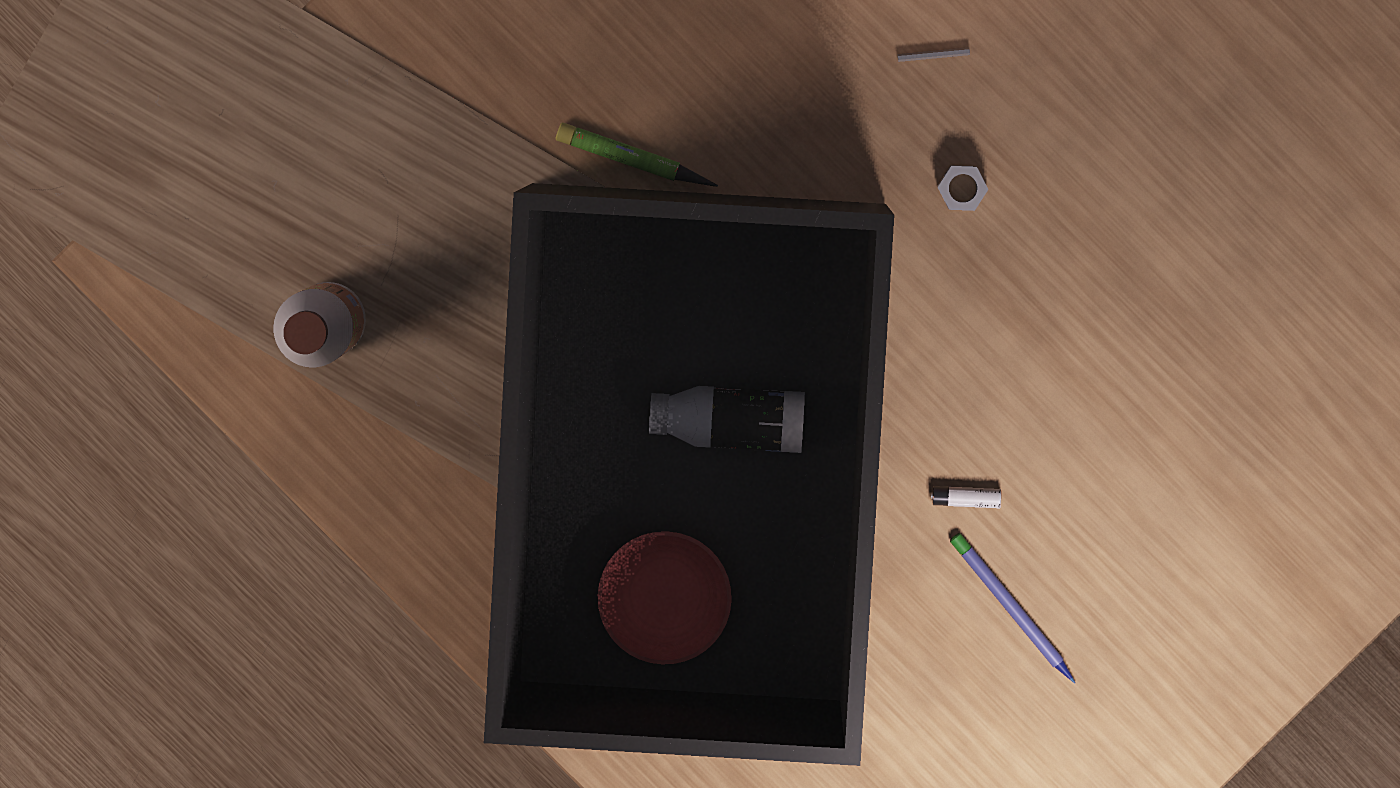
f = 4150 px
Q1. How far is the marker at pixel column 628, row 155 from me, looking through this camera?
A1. 3.0 metres from the camera.

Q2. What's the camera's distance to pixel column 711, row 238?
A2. The camera is 3.0 metres from pixel column 711, row 238.

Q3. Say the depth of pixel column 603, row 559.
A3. Pixel column 603, row 559 sits about 3.1 metres away.

